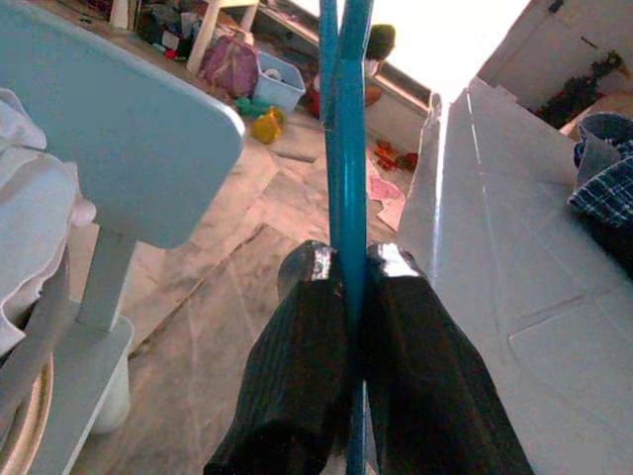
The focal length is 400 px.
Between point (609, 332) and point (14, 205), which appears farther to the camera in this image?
point (14, 205)

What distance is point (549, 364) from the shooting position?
6.70 inches

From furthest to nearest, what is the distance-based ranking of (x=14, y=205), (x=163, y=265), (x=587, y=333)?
(x=163, y=265), (x=14, y=205), (x=587, y=333)

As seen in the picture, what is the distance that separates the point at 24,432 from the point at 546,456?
27.8 cm

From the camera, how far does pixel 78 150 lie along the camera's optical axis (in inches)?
16.04

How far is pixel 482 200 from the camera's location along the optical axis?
27.9cm

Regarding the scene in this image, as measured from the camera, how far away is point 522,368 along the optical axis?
0.158 m

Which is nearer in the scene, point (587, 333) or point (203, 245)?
point (587, 333)

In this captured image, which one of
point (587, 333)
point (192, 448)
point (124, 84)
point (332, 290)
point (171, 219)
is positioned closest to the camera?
point (332, 290)

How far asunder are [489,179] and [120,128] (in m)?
0.352

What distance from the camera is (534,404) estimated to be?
0.479ft

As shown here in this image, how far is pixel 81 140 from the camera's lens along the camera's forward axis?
402 millimetres

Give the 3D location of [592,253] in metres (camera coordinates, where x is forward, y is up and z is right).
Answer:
(0.304, -0.015, 0.216)

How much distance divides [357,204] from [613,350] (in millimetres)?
207

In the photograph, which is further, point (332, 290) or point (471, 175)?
point (471, 175)

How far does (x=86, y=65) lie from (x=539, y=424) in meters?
0.439

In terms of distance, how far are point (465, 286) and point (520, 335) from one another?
31mm

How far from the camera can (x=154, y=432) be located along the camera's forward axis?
77.9 cm

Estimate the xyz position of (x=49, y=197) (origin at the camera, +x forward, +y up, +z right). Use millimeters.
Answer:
(270, 25, -180)

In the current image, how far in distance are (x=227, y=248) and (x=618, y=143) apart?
97.8 cm

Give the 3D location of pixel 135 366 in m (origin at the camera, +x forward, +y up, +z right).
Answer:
(0.846, -0.282, -0.381)

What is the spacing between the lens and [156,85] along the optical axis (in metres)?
0.382

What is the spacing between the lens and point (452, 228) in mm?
225
